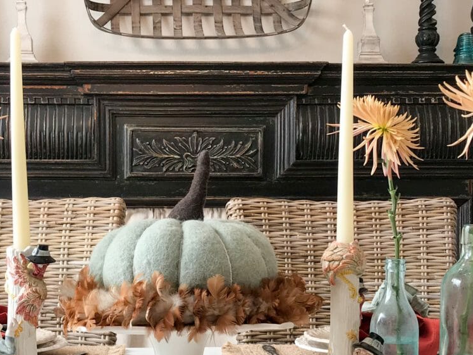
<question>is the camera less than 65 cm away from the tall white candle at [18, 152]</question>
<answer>No</answer>
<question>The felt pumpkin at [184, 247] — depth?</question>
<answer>112.9 cm</answer>
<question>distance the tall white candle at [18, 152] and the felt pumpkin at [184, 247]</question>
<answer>25.2 cm</answer>
